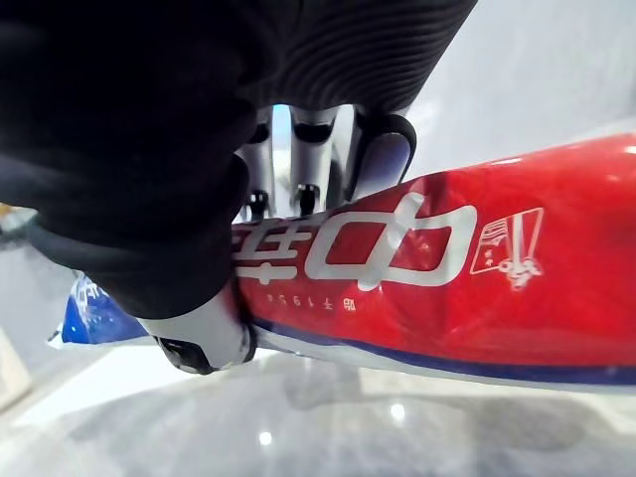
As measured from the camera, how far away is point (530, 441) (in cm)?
12.4

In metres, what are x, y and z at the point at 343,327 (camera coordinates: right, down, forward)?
(0.009, 0.021, 0.078)

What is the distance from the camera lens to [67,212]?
0.05 metres

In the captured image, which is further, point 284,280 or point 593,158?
point 284,280

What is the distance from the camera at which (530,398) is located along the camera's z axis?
0.14m

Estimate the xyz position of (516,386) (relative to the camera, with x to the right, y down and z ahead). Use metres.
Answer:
(0.044, 0.030, 0.064)

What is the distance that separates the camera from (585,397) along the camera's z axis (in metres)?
0.14

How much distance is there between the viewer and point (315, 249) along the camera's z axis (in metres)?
0.09

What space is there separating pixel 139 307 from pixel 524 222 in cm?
9.1

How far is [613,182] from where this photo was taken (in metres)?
0.06

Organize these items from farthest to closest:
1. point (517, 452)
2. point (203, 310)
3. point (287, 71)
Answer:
1. point (517, 452)
2. point (203, 310)
3. point (287, 71)

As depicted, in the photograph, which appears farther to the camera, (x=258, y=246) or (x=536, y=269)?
(x=258, y=246)

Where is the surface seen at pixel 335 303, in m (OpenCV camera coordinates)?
(0.007, 0.015, 0.080)

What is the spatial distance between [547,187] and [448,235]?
21mm

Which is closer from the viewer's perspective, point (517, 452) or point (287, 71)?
point (287, 71)

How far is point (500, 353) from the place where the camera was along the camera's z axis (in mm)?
62

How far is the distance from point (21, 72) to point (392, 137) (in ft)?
0.28

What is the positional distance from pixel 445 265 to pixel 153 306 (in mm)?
72

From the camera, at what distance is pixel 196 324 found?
8.2cm

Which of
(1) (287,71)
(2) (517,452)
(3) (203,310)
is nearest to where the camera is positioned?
(1) (287,71)

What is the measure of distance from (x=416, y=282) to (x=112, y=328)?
0.14 meters

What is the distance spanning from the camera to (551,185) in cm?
6.2

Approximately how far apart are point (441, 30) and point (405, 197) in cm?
3.6
